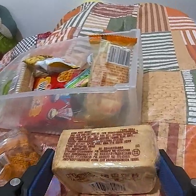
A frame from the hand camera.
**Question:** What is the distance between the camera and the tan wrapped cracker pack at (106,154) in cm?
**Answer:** 9.4 centimetres

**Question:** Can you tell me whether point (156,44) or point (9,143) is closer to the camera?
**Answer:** Point (9,143)

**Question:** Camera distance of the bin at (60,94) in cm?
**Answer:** 12.8 centimetres

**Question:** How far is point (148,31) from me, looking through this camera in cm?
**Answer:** 46.5 centimetres

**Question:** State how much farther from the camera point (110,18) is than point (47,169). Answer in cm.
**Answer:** 45.4 centimetres

